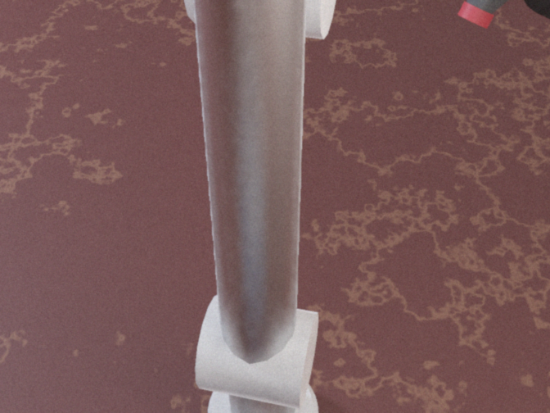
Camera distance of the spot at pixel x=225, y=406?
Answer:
691 millimeters
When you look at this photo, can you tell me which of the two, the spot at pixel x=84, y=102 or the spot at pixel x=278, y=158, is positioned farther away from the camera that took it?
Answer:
the spot at pixel x=84, y=102
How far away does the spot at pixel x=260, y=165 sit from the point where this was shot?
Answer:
438 millimeters
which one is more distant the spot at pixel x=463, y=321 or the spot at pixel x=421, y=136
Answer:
the spot at pixel x=421, y=136
